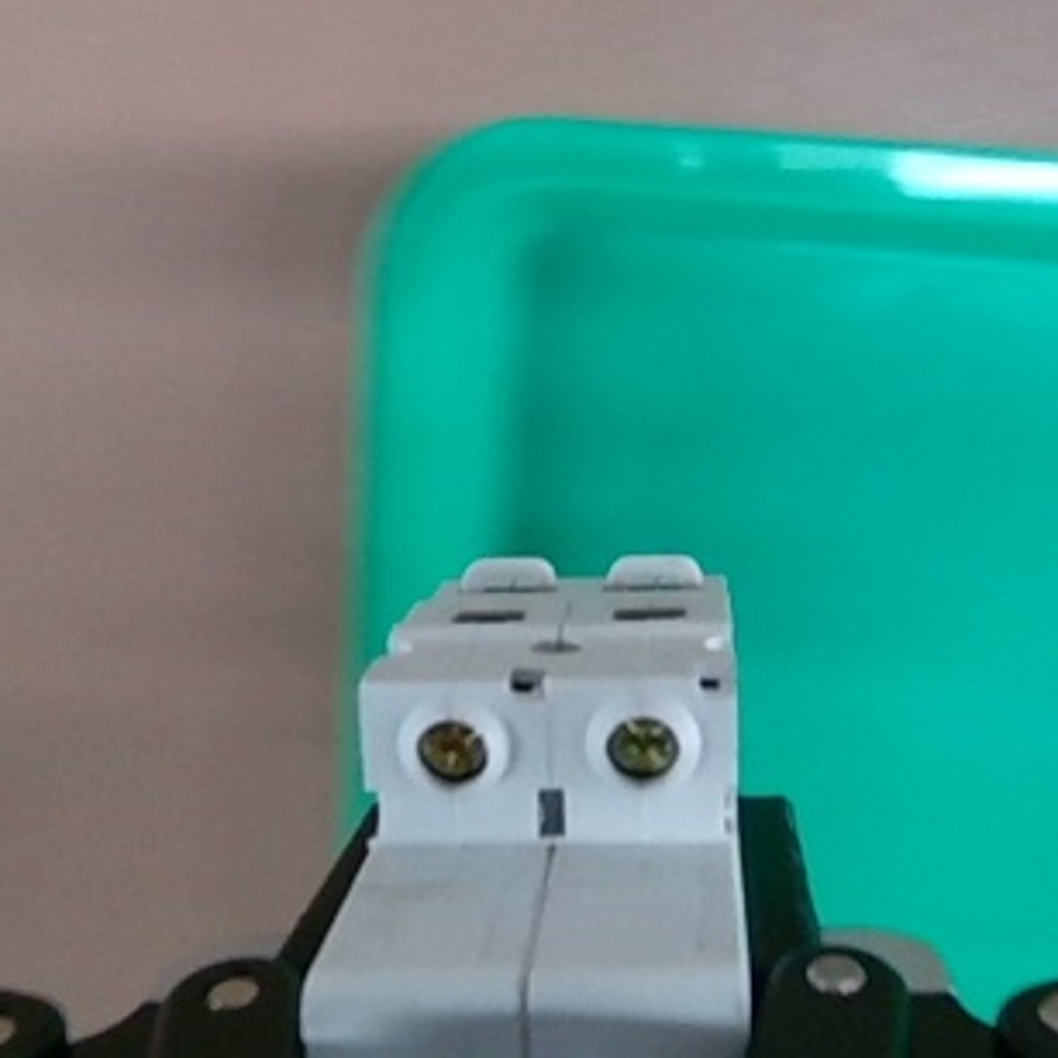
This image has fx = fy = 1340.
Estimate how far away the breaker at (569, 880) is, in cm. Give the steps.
Actual size ≈ 3.6 cm
Edge pixels: (349, 880), (742, 880)
Apparent size = 742 - 349 = 393 px
Depth = focal length · actual size / apparent size = 1340 · 3.6 / 393 = 12.3 cm
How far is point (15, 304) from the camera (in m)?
0.315
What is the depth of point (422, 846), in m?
0.127
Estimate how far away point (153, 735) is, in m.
0.331
